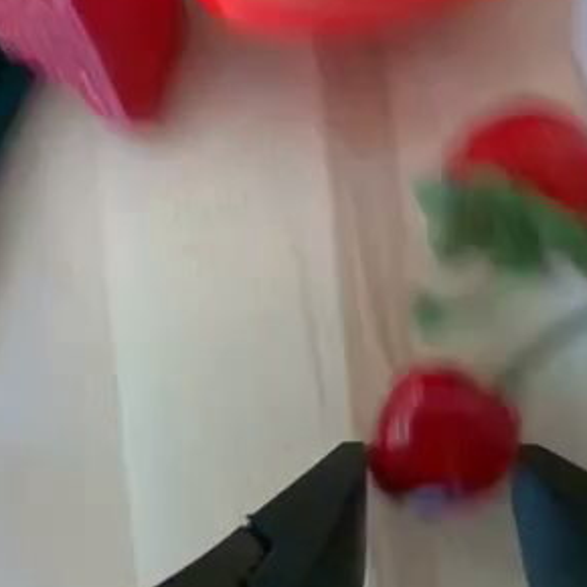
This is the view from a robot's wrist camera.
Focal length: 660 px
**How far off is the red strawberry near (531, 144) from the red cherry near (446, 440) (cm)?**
About 4.5 cm

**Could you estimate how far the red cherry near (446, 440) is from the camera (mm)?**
About 100 mm

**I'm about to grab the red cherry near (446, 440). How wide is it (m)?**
About 0.023 m

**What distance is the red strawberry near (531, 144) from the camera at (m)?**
About 0.094 m

